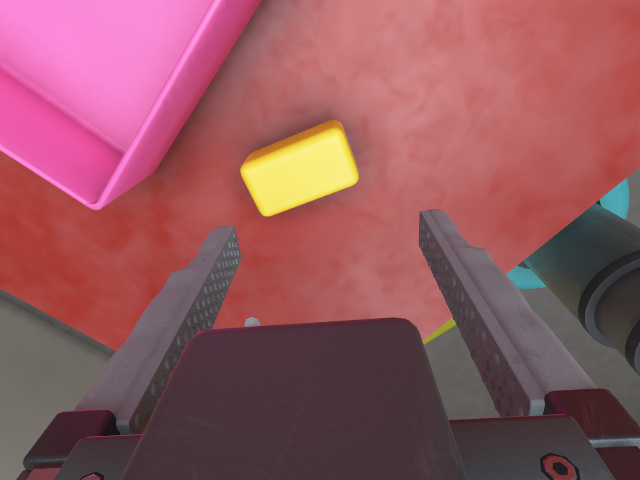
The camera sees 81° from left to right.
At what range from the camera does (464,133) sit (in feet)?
1.085

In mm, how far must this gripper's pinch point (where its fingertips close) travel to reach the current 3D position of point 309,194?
142

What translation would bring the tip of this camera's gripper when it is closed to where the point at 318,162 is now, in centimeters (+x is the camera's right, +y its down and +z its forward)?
(-0.5, -5.8, 12.6)

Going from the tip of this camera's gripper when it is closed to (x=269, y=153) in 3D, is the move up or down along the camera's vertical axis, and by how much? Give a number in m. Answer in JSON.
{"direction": "up", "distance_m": 0.066}

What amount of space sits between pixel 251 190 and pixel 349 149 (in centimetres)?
8.6

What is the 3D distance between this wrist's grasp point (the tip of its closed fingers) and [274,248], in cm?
22.3

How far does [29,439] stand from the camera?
110.5 centimetres

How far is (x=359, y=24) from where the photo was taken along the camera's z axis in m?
0.295

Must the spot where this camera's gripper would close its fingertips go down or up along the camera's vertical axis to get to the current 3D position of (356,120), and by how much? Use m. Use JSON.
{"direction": "up", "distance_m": 0.102}

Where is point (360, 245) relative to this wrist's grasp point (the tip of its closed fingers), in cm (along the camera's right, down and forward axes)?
(3.8, 0.8, 21.4)

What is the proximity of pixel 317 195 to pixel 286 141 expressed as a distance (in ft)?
0.173

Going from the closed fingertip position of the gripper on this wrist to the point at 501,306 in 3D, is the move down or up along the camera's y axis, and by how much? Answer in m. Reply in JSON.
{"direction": "down", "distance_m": 0.020}

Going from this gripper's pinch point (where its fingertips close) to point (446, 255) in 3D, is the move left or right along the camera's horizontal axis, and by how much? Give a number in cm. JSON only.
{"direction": "right", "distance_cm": 3.9}

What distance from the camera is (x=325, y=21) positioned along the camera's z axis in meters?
0.295

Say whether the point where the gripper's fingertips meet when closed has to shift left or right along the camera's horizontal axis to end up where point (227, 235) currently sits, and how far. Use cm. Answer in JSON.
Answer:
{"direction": "left", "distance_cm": 4.2}

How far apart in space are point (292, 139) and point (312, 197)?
5.1cm

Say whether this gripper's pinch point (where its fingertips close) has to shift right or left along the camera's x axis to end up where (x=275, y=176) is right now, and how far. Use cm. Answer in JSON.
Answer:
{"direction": "left", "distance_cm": 3.9}

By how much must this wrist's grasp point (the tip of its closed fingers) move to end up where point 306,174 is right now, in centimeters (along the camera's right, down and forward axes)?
(-1.4, -5.0, 13.0)

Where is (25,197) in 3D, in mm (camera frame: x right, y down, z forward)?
(-287, -41, 366)

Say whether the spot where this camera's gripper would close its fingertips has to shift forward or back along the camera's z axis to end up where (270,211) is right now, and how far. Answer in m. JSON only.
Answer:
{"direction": "forward", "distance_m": 0.145}
